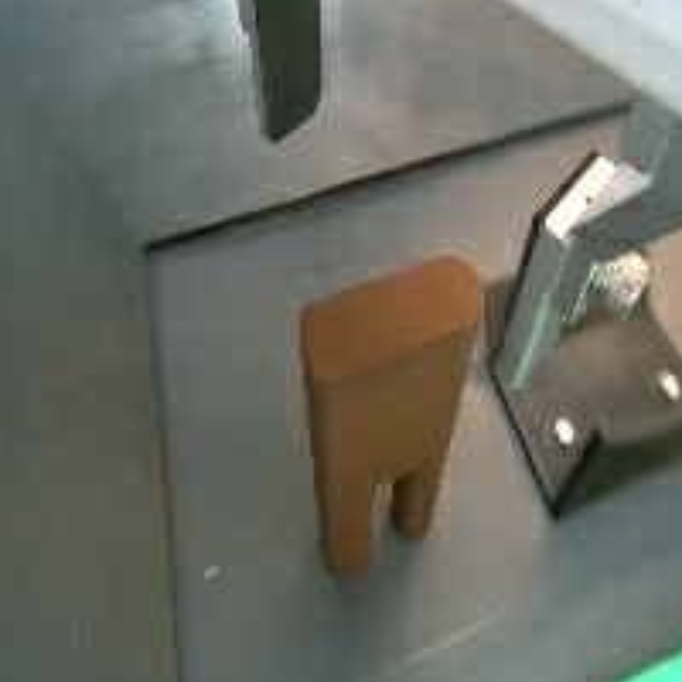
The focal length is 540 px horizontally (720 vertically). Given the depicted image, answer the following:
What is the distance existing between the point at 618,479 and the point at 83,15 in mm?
403

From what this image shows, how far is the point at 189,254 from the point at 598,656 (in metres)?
0.320

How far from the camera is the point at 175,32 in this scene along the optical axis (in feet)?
1.221

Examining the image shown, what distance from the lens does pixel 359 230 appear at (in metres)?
0.401

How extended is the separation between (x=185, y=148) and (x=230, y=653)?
0.830 feet

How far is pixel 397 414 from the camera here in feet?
0.645

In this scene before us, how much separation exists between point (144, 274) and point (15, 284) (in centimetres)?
9.5

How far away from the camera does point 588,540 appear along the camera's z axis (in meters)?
0.295

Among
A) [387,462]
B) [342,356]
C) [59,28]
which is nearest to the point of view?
[342,356]

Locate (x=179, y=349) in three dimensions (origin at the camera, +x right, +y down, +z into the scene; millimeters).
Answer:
(-107, 4, 357)

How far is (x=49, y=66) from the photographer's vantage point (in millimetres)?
359

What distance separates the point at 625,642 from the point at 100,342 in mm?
314

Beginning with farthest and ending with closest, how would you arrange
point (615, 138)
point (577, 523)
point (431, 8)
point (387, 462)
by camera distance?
1. point (615, 138)
2. point (431, 8)
3. point (577, 523)
4. point (387, 462)

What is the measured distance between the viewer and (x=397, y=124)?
410 mm

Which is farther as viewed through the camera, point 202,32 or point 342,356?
point 202,32

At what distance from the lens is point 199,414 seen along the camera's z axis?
33.6 cm

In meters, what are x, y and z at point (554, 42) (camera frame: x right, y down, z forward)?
(0.176, -0.185, 0.428)

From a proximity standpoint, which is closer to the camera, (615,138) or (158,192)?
(158,192)

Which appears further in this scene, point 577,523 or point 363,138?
point 363,138

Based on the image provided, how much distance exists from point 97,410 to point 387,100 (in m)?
0.262

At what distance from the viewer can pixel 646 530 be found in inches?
11.68

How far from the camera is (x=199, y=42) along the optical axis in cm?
37.6

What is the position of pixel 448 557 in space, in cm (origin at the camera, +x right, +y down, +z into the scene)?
(5.9, 8.9, 29.3)
